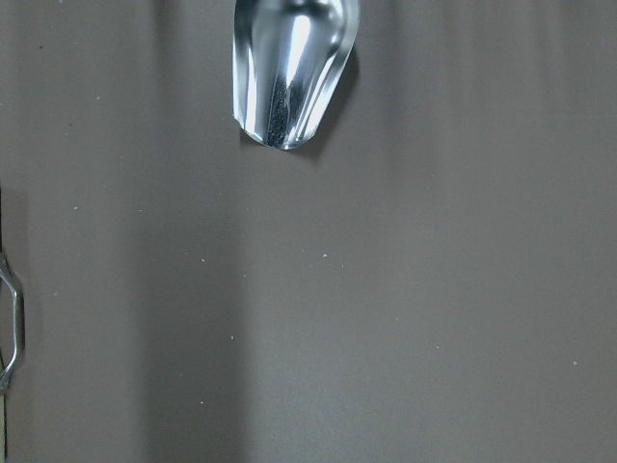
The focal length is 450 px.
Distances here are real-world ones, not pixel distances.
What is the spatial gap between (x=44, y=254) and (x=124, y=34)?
0.196 meters

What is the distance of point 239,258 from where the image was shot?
1.209ft

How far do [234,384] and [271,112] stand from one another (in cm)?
22.2

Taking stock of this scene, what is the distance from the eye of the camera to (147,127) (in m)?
0.372

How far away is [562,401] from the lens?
360mm

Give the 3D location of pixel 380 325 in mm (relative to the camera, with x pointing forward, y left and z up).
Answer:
(365, -58, -78)

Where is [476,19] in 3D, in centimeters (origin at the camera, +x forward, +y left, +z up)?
(36.8, -13.8, 17.4)

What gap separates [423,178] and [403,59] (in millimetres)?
101

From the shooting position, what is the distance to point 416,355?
1.194ft

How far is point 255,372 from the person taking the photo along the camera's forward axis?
36.6cm

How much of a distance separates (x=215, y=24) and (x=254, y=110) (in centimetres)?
8.8

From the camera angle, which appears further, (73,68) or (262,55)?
(73,68)

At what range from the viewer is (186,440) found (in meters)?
0.366

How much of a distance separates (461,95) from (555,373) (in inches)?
9.45

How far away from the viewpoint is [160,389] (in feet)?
1.206

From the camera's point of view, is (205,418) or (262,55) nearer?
(262,55)

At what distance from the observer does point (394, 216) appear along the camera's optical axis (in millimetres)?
366

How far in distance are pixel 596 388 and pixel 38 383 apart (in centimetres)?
45.9

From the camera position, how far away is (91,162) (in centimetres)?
37.3

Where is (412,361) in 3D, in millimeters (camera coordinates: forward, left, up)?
(364, -84, -107)
